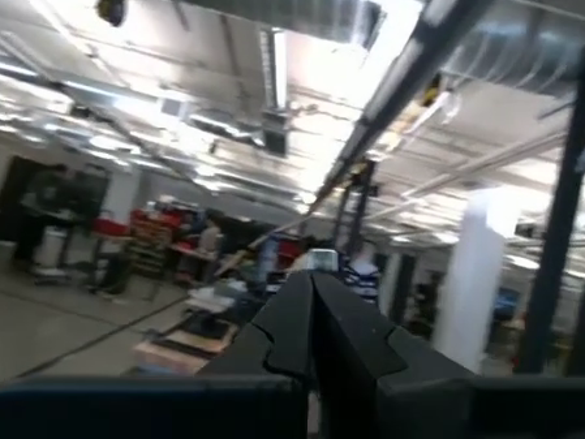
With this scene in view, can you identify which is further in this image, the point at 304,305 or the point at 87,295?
the point at 87,295

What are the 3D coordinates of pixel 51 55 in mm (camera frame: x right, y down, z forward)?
(-2729, -1859, 4649)

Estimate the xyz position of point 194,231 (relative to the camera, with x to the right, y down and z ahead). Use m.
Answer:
(-1.249, 0.149, 5.348)

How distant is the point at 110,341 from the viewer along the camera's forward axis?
378.9 centimetres

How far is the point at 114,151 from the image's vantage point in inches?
212.80

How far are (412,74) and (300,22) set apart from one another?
2.825 feet

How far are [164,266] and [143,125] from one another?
6.012ft

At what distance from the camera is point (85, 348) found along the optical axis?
3541 millimetres

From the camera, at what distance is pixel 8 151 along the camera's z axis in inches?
206.30

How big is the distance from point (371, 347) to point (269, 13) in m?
2.831

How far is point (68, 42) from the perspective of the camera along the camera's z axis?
424.5 cm

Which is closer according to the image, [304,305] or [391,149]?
[304,305]

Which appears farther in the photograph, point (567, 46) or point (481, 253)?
point (481, 253)

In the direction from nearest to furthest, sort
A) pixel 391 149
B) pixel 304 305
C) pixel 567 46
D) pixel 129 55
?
pixel 304 305 → pixel 567 46 → pixel 129 55 → pixel 391 149

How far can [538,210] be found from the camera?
5.291m

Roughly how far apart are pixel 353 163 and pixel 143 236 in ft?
9.342

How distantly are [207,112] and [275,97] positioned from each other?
1.250 metres

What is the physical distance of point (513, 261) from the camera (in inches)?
203.12

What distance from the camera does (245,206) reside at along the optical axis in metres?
5.552

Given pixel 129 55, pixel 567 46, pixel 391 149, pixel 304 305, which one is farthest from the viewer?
pixel 391 149

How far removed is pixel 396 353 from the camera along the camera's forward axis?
0.213 feet

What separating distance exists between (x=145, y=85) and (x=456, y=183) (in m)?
3.968

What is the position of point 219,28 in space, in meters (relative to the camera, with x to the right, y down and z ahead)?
(-0.613, -1.603, 3.500)
